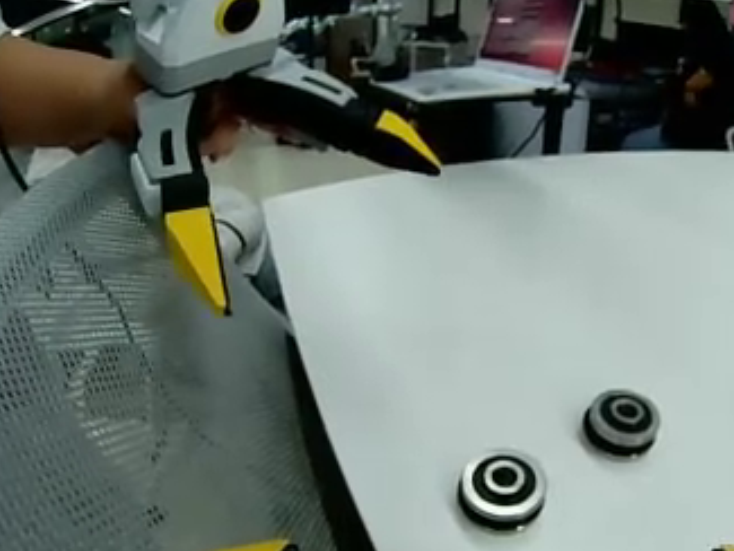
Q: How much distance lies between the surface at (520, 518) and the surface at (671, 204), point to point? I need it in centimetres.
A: ~53.1 cm
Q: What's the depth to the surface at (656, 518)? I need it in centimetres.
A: Roughly 18.5 cm.
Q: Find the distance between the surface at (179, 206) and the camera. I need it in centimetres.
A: The camera is 21.1 cm from the surface at (179, 206).
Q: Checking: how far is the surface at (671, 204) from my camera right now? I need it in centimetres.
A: It's about 54.1 cm away.
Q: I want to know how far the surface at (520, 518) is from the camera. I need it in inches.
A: It's 7.5 in away.
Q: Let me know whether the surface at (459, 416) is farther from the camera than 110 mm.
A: Yes
